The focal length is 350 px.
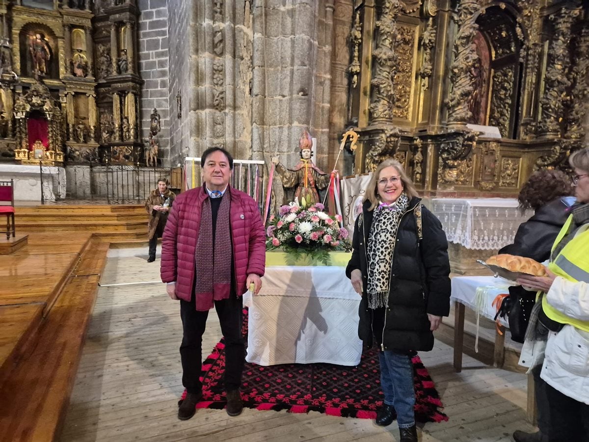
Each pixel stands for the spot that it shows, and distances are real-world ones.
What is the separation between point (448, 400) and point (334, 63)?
5.83 m

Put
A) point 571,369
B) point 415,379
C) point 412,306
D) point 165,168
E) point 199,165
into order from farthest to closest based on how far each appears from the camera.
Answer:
point 165,168 → point 199,165 → point 415,379 → point 412,306 → point 571,369

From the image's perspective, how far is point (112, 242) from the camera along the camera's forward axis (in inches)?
329

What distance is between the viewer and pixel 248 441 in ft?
7.22

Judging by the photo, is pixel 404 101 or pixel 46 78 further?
pixel 46 78

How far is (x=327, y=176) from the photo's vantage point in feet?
15.6

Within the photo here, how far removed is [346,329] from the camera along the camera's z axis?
10.0 ft

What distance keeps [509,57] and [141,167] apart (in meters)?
10.6

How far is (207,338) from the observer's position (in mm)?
3691

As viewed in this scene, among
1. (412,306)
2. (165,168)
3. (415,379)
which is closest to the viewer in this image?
(412,306)

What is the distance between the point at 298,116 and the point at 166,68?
25.9 feet

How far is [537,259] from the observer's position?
213 centimetres

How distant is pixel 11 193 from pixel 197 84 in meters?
3.49

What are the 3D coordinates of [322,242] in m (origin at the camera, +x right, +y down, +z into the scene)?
(0.27, 0.21, 3.37)

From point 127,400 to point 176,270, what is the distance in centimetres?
114

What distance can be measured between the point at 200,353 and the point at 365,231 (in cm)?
142

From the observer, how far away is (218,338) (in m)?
3.68

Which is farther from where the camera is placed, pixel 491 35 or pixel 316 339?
pixel 491 35

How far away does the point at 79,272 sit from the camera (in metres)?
4.96

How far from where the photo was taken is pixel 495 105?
7195 mm

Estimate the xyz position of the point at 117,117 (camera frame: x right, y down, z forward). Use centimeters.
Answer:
(-613, -358, 1198)

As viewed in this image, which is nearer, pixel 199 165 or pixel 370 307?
pixel 370 307

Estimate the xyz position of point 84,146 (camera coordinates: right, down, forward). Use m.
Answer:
(-7.35, -2.62, 12.12)
